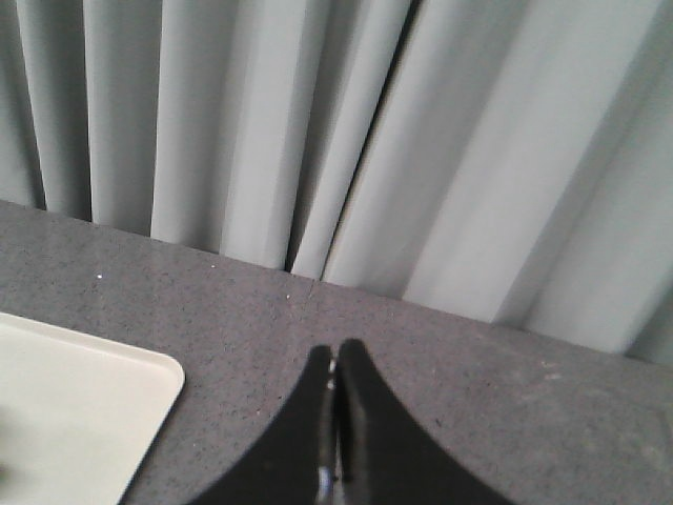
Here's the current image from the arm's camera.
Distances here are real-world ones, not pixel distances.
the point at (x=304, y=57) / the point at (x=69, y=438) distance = 0.419 meters
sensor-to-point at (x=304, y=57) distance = 0.545 meters
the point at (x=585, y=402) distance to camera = 0.598 meters
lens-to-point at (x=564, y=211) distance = 0.604 meters
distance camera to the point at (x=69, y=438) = 0.436 meters
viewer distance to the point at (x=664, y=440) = 0.570 meters
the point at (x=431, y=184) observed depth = 0.637 meters
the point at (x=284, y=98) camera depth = 0.569 meters
